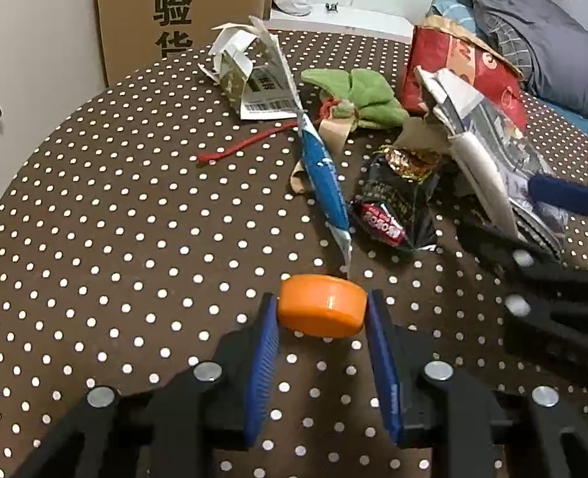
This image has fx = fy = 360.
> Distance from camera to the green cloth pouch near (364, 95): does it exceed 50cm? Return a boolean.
false
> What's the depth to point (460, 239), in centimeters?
16.1cm
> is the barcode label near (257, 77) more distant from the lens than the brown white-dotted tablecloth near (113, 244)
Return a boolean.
true
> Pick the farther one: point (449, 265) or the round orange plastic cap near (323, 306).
point (449, 265)
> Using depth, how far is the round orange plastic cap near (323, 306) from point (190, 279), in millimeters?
69mm
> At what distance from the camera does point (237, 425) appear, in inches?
2.5in
